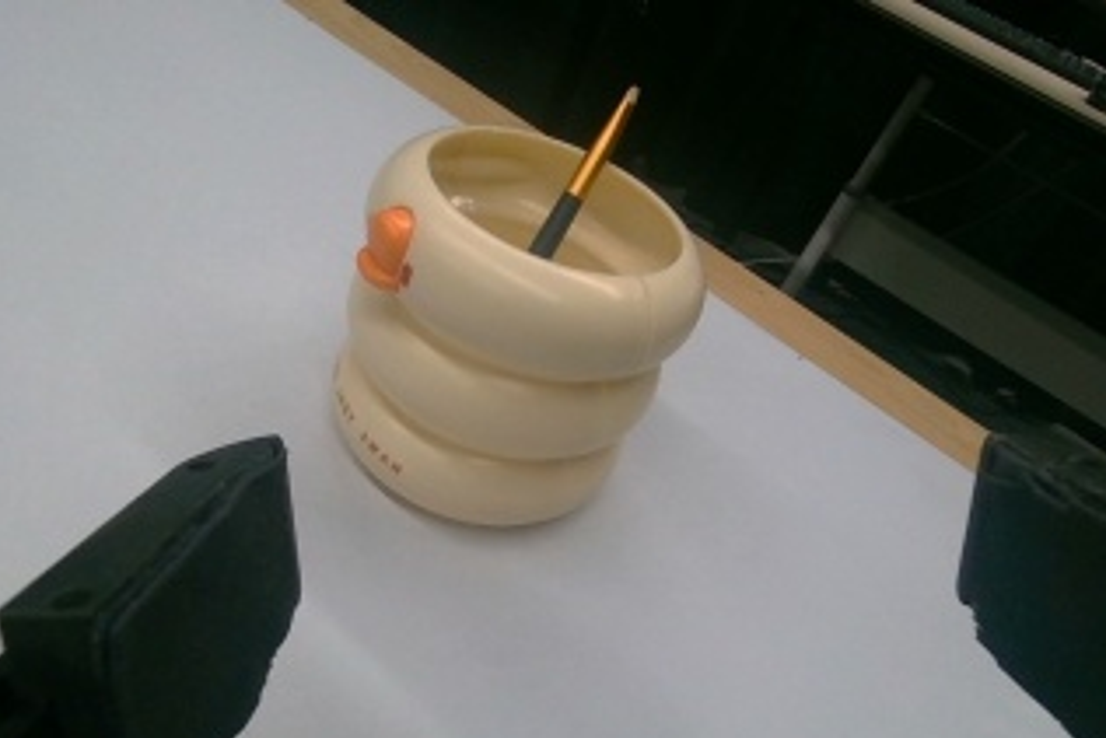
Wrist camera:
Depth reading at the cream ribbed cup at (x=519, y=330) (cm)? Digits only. 19.4
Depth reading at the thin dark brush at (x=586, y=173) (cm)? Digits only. 24.4
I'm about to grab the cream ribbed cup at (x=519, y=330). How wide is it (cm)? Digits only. 9.1
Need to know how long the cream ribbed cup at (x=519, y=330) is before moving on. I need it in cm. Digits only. 12.9
